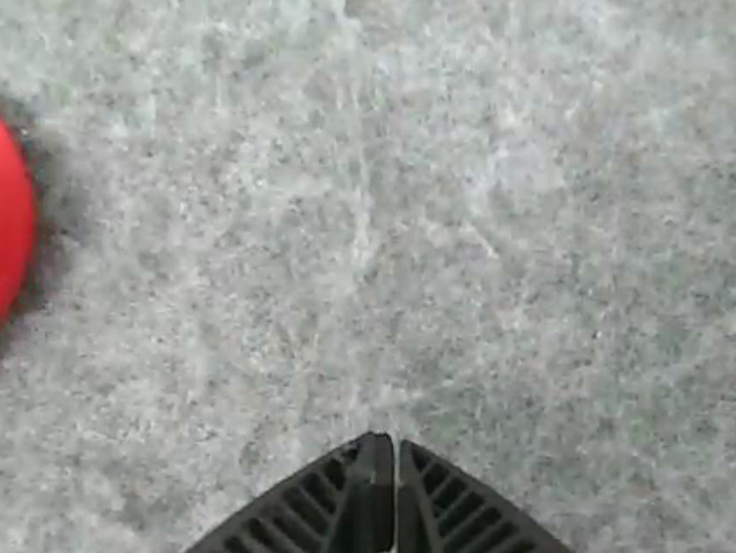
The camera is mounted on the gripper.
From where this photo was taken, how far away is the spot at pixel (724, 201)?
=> Approximately 5.4 inches.
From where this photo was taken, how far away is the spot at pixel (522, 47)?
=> Approximately 5.8 inches.
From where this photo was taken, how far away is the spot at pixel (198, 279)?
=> Approximately 5.8 inches.
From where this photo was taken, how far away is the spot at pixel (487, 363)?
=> Approximately 5.4 inches.
